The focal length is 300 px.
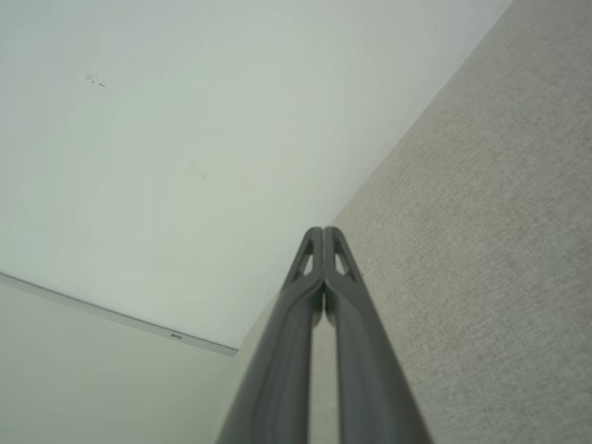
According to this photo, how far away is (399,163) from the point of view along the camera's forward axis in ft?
1.196

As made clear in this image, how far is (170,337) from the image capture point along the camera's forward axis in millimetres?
1136

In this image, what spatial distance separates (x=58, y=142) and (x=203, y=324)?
27.14 inches

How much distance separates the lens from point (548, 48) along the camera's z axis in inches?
8.29

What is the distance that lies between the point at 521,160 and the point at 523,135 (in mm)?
23

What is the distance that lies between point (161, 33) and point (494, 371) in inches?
25.95

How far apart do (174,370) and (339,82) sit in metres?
1.029

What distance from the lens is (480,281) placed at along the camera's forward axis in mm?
186

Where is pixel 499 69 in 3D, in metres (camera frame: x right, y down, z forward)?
(0.188, -0.142, 0.257)

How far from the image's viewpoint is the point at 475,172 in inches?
9.05

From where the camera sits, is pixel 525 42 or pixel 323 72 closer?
pixel 525 42

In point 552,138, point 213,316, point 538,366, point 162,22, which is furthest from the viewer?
point 213,316

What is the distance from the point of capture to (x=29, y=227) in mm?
799

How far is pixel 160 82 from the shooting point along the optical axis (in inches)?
23.03

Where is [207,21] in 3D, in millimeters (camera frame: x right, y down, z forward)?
(-150, -341, 514)

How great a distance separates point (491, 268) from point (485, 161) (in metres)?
0.092

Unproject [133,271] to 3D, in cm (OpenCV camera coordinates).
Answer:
(-47.5, 14.3, 91.9)

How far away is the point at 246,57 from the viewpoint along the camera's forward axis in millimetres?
538

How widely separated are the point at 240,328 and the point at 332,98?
2.689 ft

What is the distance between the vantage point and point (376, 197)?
1.241 feet

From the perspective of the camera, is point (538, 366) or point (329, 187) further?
point (329, 187)

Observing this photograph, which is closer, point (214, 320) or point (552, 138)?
point (552, 138)

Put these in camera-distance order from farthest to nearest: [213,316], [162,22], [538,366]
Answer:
1. [213,316]
2. [162,22]
3. [538,366]
